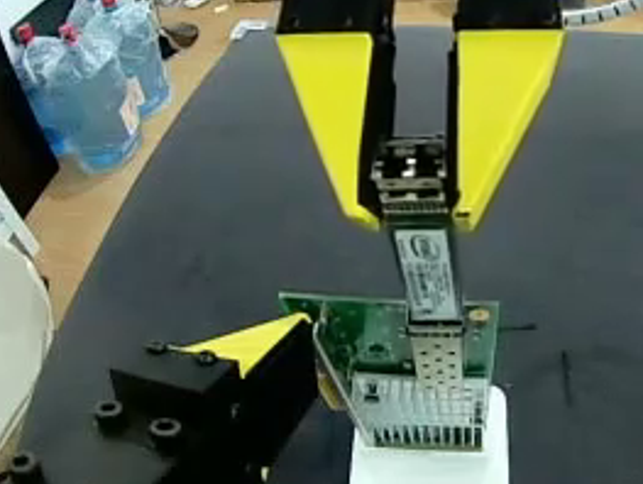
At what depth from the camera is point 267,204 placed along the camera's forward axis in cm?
39.8

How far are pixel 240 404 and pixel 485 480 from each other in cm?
19.5

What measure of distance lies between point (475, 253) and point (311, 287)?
0.111m

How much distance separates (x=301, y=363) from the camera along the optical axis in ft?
0.384

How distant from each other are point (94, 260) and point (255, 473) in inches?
13.62

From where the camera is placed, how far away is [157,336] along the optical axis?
33.8cm

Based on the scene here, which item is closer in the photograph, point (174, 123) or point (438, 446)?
point (438, 446)

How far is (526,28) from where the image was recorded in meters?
0.104

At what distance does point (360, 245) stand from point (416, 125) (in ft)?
0.441

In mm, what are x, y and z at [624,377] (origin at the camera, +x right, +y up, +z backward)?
(164, -86, -252)

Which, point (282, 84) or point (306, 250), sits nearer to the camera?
point (306, 250)

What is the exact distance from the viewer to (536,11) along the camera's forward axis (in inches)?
4.04

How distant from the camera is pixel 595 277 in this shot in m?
0.297

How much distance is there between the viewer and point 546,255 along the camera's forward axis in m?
0.318

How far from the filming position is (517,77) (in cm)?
10.4

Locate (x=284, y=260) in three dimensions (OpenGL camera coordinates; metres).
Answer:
(-0.026, -0.013, -0.361)

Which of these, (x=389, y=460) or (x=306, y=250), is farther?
(x=306, y=250)

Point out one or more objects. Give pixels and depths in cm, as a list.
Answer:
- metal network port (436, 348): 14.8 cm
- optical module (421, 253): 12.0 cm
